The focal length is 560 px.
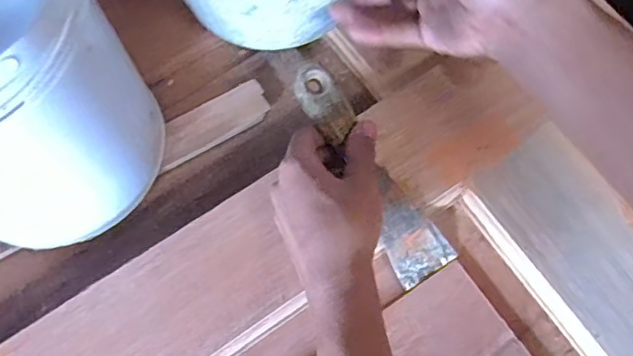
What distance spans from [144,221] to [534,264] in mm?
316

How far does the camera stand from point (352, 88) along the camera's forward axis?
20.37 inches

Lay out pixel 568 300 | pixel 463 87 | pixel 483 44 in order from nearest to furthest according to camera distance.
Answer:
1. pixel 483 44
2. pixel 568 300
3. pixel 463 87

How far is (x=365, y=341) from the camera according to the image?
31.0 cm

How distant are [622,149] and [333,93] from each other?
0.635 feet

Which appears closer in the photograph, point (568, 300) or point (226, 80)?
point (568, 300)

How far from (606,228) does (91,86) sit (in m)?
0.379

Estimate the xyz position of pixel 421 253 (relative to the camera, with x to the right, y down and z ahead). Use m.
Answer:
(0.080, 0.057, 0.421)

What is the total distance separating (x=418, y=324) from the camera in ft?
1.371

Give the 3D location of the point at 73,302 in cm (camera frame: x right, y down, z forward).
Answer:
(-17.6, 9.1, 40.3)

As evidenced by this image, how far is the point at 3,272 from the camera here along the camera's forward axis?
0.450 m

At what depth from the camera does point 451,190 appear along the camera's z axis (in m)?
0.433

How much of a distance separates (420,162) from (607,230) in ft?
0.486

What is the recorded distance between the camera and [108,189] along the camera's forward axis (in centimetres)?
41.5

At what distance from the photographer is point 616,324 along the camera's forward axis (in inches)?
15.65

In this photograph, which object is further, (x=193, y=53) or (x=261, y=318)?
(x=193, y=53)

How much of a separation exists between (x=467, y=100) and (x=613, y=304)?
0.611ft

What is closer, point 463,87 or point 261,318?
point 261,318

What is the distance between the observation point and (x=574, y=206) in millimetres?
427

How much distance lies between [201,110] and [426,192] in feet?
0.684

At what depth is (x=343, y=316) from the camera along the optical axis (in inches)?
12.39

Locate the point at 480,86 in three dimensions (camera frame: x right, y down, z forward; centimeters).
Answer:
(13.3, -7.5, 45.3)

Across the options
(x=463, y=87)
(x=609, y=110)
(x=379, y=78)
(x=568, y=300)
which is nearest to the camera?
(x=609, y=110)
